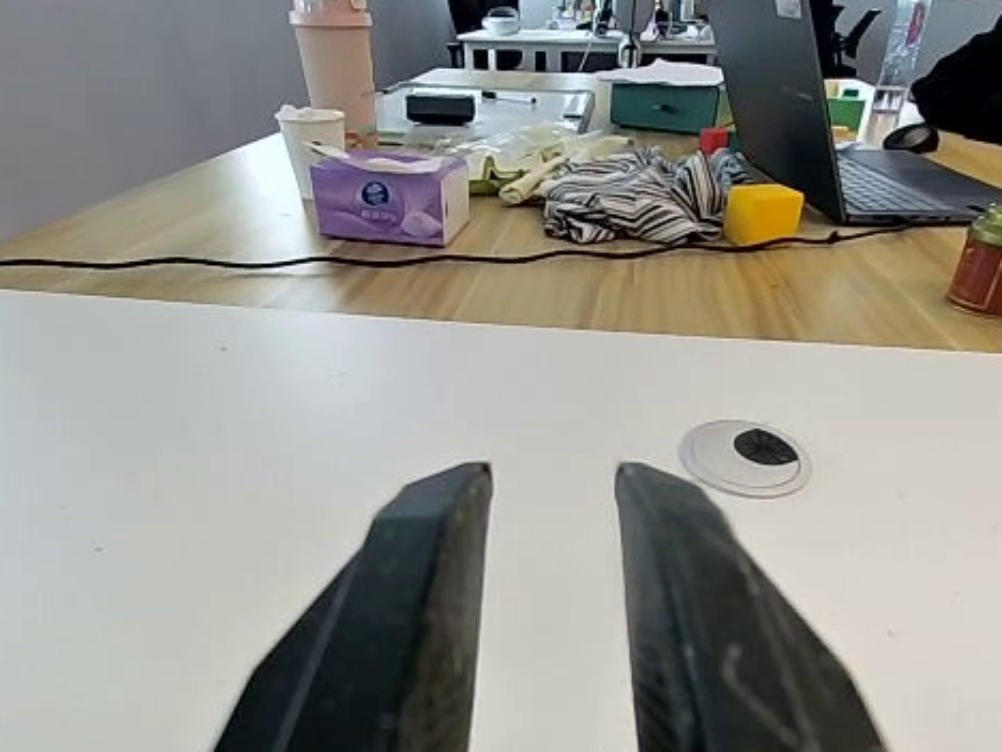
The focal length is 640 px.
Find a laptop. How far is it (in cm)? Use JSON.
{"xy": [806, 159], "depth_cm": 65.8}
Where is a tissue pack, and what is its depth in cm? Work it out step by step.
Pixel: (382, 198)
Edges: (314, 192), (467, 203)
Size in pixels = √((467 − 314)² + (203 − 192)²) = 153 px
Physical size ≈ 13.5 cm
Depth = focal length × physical size ÷ size in pixels = 640 × 13.5 ÷ 153 = 56.5 cm
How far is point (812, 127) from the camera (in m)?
0.626
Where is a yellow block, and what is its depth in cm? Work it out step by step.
Pixel: (763, 208)
Edges: (726, 215), (799, 215)
Size in pixels = 799 − 726 = 73 px
Physical size ≈ 6.3 cm
Depth = focal length × physical size ÷ size in pixels = 640 × 6.3 ÷ 73 = 55.2 cm
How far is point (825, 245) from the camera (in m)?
0.574
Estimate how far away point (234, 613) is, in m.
0.223
